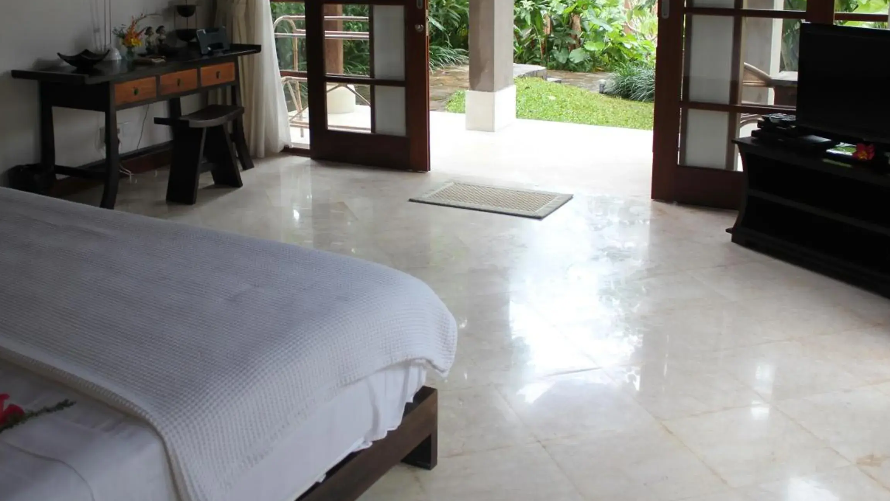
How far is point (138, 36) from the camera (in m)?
5.441
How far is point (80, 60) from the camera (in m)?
5.043
